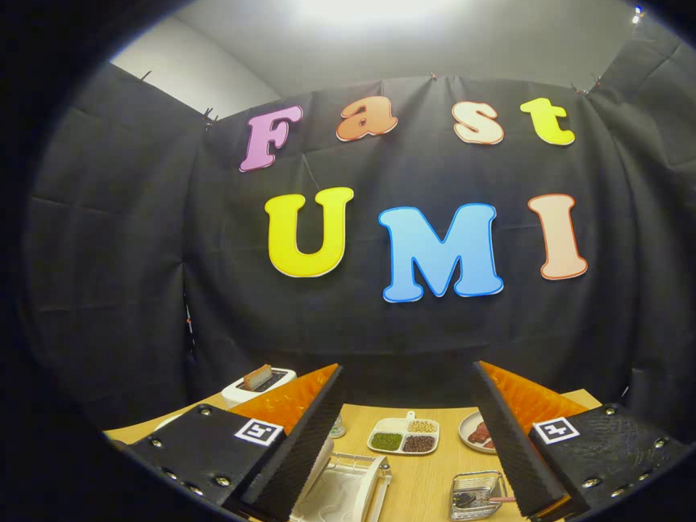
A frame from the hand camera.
(1) Can you tell how far the white tray at (260, 382) is from the camera?
(a) 55 centimetres (b) 37 centimetres
Solution: (a)
(2) Which one is deeper in the image, the white divided dish at (403, 436) or the surface at (482, 331)?
(a) the surface at (482, 331) (b) the white divided dish at (403, 436)
Solution: (a)
(3) What distance separates the surface at (415, 322) from the camera?
(a) 17 centimetres (b) 35 centimetres (c) 71 centimetres
Solution: (c)
(4) What is the depth value of the round dish at (476, 432)?
(a) 42 centimetres (b) 139 centimetres (c) 77 centimetres
Solution: (a)
(5) distance from the white tray at (260, 382) to the round dish at (476, 432)?
(a) 27 centimetres (b) 52 centimetres
Solution: (b)
(6) Camera-to-surface at (196, 317) range?
(a) 45 centimetres (b) 22 centimetres (c) 94 centimetres
Solution: (c)
(7) From this vantage point, how far off is the surface at (235, 316)?
(a) 62 centimetres (b) 89 centimetres (c) 127 centimetres
Solution: (b)
(8) Give me the range from the camera to the surface at (592, 306).
(a) 54 centimetres (b) 101 centimetres
Solution: (a)
